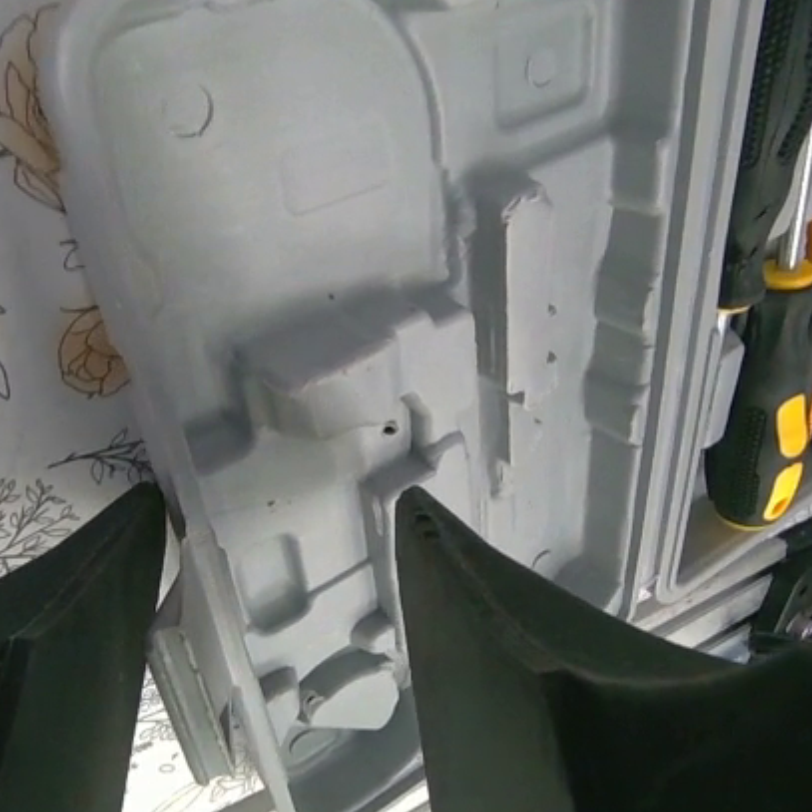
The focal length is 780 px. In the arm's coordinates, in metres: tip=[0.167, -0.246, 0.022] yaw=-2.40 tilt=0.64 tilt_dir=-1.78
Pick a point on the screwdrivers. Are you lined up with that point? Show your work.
Screwdrivers: at (775, 374)
Spot straight below the gripper: (275, 500)
Error right in the picture ≈ 0.150 m
Error up in the picture ≈ -0.007 m, after correcting for the viewing angle (in raw pixels, the point is above the landing spot)
Picture right, in the arm's axes = (cos(yaw), sin(yaw)) = (cos(-2.40), sin(-2.40)) = (-0.737, -0.675)
Picture up, in the arm's axes = (-sin(yaw), cos(yaw)) = (0.675, -0.737)
Move = error right × picture right + error up × picture up = 0.150 × (-0.737, -0.675) + (-0.007) × (0.675, -0.737) = (-0.115, -0.096) m
Target = tip + move = (0.167, -0.246) + (-0.115, -0.096) = (0.052, -0.342) m
Length of the move = √((-0.115)² + (-0.096)²) = 0.150 m
Lined up (within 0.02 m)? 0.150 ≥ 0.02, so no
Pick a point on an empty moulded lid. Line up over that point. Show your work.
Empty moulded lid: at (411, 214)
Spot straight below the gripper: (275, 500)
Error right in the picture ≈ 0.030 m
Error up in the picture ≈ 0.051 m
Picture right, in the arm's axes = (cos(yaw), sin(yaw)) = (cos(-2.40), sin(-2.40)) = (-0.737, -0.675)
Picture up, in the arm's axes = (-sin(yaw), cos(yaw)) = (0.675, -0.737)
Move = error right × picture right + error up × picture up = 0.030 × (-0.737, -0.675) + 0.051 × (0.675, -0.737) = (0.012, -0.058) m
Target = tip + move = (0.167, -0.246) + (0.012, -0.058) = (0.179, -0.304) m
Length of the move = √(0.012² + (-0.058)²) = 0.059 m
Lined up to begin with (within 0.02 m)? 0.059 ≥ 0.02, so no
